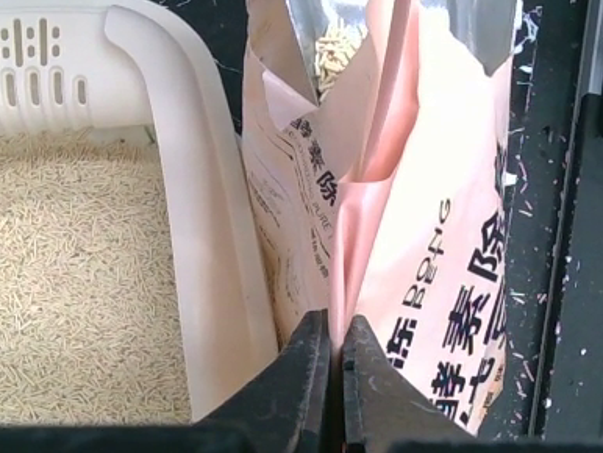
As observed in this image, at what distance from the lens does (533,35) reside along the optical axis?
0.440 metres

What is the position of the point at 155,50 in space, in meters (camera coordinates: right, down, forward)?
(-0.075, -0.091, 0.324)

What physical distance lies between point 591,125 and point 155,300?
1.070ft

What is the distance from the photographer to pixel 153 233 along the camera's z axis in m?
0.398

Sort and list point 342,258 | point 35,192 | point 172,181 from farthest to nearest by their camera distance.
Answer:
point 35,192 > point 172,181 > point 342,258

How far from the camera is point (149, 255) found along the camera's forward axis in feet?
1.292

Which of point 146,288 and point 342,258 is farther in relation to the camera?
point 146,288

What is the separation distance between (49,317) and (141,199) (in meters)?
0.092

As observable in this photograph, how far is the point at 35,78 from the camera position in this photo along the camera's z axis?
1.094 ft

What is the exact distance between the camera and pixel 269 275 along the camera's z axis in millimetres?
316

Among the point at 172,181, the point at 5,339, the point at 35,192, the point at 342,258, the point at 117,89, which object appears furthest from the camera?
the point at 35,192

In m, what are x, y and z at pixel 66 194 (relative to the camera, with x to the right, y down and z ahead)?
(-0.149, -0.020, 0.398)

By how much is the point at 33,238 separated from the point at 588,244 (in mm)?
368

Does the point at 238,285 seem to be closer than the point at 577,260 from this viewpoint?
Yes

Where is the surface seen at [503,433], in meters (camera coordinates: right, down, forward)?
(0.139, 0.142, 0.404)

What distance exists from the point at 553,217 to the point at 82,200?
1.064 feet

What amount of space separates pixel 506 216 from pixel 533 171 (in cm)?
4.3

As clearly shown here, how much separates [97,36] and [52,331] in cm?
17.5

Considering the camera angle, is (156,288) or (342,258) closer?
(342,258)

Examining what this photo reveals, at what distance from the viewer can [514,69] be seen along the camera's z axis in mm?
435

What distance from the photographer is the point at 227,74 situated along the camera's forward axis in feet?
1.409

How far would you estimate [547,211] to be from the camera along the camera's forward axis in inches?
17.00

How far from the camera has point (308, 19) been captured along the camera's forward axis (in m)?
0.201
